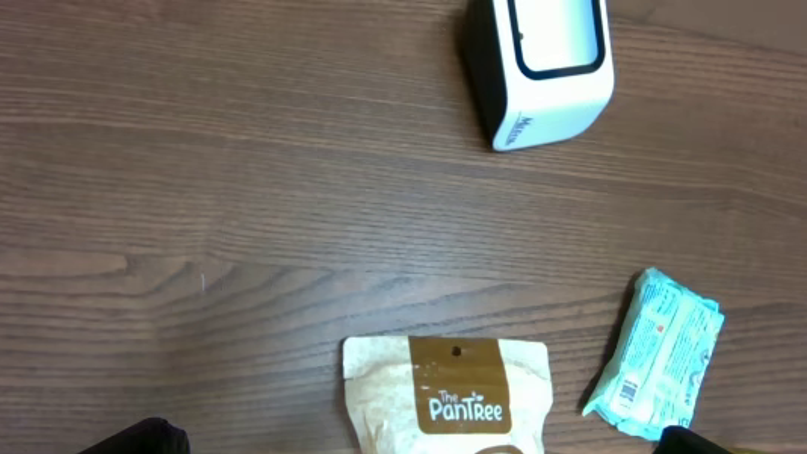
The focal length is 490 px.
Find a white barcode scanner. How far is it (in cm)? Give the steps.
Location: (537, 52)
Opposite edges: (470, 78), (612, 60)
Size in the image = √((612 - 470)² + (78 - 60)²) = 143 px
Actual size ≈ 10.3 cm
Depth = focal length × actual size / size in the image = 490 × 10.3 / 143 = 35.3 cm
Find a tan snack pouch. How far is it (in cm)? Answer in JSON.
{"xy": [449, 395], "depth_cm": 31.6}
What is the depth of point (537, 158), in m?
0.398
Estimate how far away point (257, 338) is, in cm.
32.3
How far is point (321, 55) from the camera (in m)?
0.370
